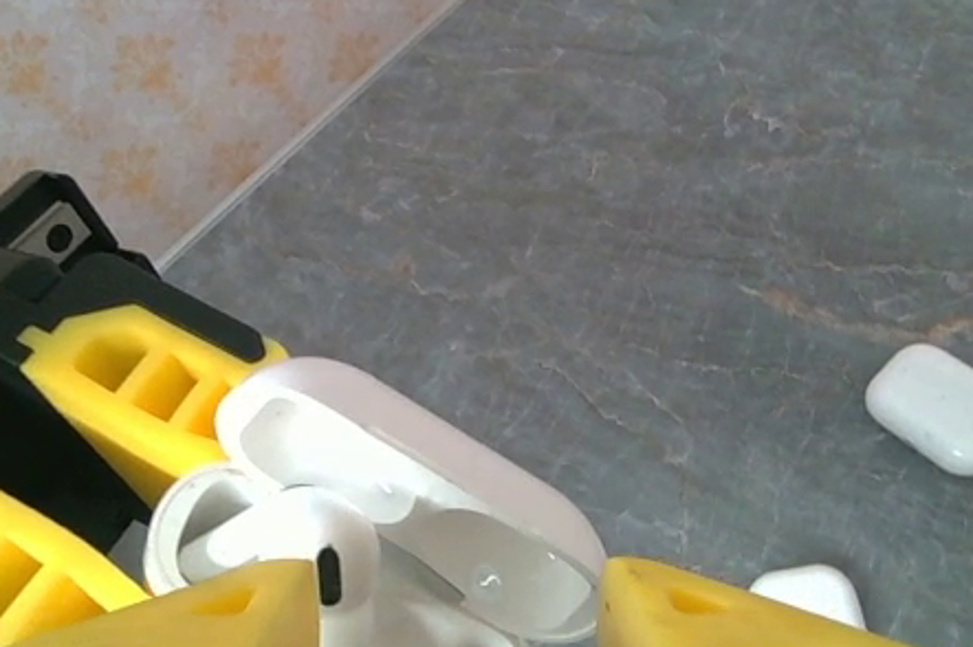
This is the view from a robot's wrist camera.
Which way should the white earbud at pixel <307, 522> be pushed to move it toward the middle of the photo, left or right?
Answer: Right
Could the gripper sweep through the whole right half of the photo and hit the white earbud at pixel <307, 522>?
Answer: No
